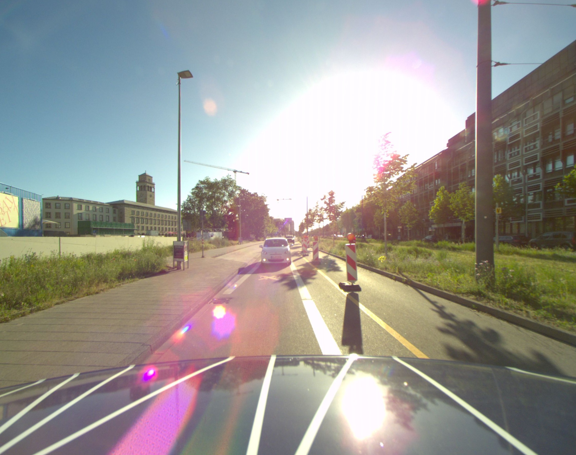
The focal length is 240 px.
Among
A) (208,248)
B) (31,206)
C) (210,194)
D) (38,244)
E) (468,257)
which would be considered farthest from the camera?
(210,194)

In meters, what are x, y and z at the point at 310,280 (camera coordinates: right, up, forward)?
(0.76, -1.94, 8.53)

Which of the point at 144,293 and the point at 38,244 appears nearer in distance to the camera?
the point at 144,293

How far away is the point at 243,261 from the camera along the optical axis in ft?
51.8

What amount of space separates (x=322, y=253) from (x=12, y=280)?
18097mm

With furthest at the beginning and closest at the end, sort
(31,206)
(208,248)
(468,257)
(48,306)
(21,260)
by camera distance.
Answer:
(31,206), (208,248), (468,257), (21,260), (48,306)

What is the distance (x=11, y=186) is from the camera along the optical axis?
28.8 metres

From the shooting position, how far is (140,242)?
601 inches

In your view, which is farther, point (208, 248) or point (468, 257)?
point (208, 248)

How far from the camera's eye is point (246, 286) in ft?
26.5

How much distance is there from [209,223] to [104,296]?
74390mm

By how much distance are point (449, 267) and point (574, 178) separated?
25.0 m

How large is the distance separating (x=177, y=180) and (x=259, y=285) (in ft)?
19.5

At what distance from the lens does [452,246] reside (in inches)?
817

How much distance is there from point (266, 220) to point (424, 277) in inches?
2495

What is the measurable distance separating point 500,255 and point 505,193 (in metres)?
21.0

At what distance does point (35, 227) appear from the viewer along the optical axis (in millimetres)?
33193

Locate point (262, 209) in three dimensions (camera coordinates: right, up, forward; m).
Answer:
(-7.42, 4.87, 65.85)

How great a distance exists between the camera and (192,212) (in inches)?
2921

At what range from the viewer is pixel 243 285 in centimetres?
810

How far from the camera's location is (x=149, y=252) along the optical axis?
13095 millimetres

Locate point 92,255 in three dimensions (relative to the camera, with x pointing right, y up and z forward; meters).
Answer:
(-8.77, -1.24, 9.94)

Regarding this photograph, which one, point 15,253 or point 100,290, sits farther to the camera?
point 15,253
